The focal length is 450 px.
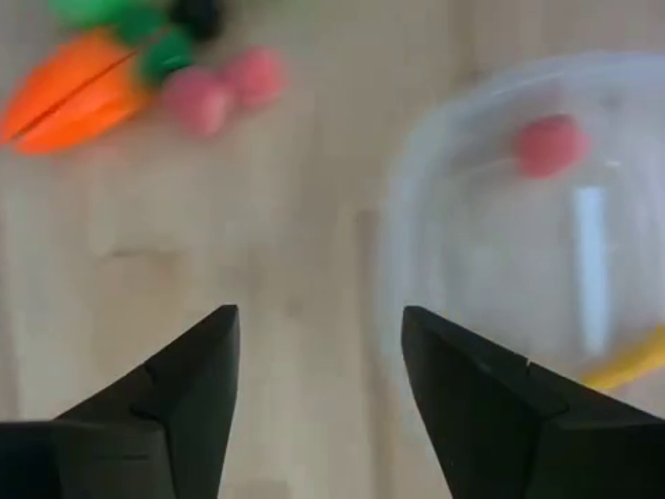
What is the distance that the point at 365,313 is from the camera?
0.743 ft

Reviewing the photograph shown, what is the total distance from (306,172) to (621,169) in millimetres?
155

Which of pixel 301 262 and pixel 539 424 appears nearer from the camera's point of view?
pixel 539 424

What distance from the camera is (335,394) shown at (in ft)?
0.74

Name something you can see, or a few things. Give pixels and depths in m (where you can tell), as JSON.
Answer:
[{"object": "clear tupperware", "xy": [431, 180]}, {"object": "orange carrot", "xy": [71, 96], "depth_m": 0.177}]

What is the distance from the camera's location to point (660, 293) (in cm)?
23.9

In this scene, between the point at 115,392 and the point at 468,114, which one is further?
the point at 468,114

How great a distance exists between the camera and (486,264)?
0.23 metres

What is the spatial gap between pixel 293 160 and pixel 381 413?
13.3cm

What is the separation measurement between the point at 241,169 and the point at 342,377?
0.375ft

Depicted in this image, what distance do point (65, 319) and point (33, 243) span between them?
1.59 inches

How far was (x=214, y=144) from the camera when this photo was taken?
0.22m

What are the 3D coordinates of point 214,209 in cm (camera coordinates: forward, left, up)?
(21.8, 5.8, 1.9)

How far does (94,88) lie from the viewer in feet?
0.58

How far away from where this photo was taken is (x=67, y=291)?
8.29 inches

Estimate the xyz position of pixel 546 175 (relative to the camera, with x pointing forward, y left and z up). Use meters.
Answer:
(0.228, -0.103, 0.036)

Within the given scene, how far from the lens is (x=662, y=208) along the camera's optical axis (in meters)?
0.24

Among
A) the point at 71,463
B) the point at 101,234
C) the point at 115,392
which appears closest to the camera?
the point at 71,463
